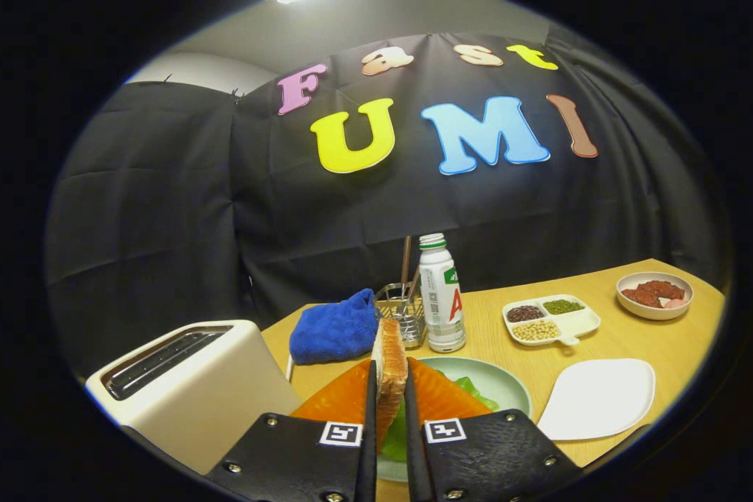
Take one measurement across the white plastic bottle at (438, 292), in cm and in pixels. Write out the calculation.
True span ≈ 5.7 cm
Edge pixels: (422, 295), (460, 290)
Apparent span = √((460 − 422)² + (295 − 290)²) = 38 px
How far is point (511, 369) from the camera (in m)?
0.252
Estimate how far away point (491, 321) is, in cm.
40.5
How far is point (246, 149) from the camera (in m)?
0.786
